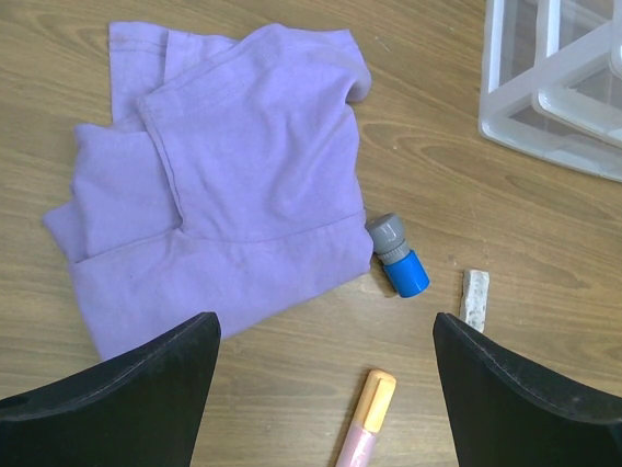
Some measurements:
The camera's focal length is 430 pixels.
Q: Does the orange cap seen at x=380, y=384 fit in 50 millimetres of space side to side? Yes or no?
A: yes
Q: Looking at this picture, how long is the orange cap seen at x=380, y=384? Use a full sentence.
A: A ruler laid along the orange cap seen at x=380, y=384 would read about 45 millimetres.
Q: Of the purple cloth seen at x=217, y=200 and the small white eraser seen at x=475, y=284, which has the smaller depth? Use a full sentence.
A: Of the small white eraser seen at x=475, y=284 and the purple cloth seen at x=217, y=200, the one nearer the lens is the purple cloth.
